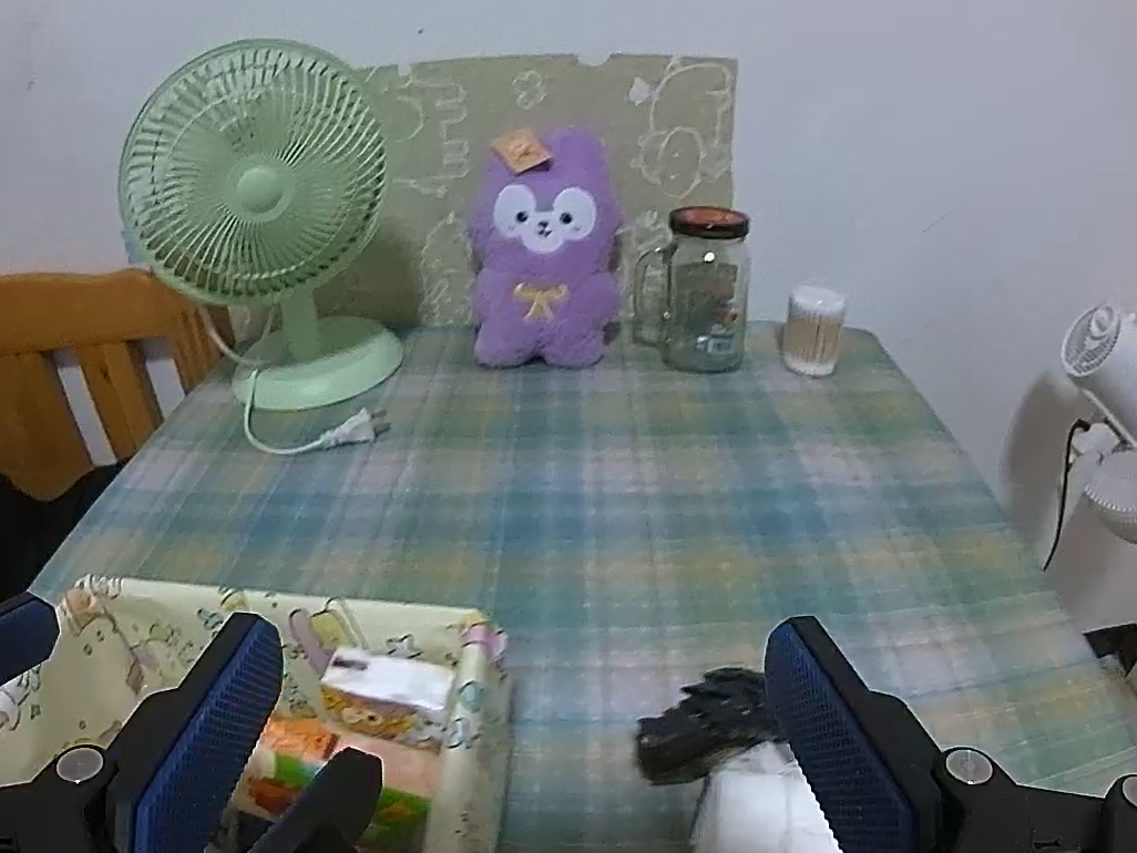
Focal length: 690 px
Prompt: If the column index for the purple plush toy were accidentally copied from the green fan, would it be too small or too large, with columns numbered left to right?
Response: too small

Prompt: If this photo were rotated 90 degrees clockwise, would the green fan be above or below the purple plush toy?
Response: above

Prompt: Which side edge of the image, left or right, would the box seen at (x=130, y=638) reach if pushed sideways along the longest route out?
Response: right

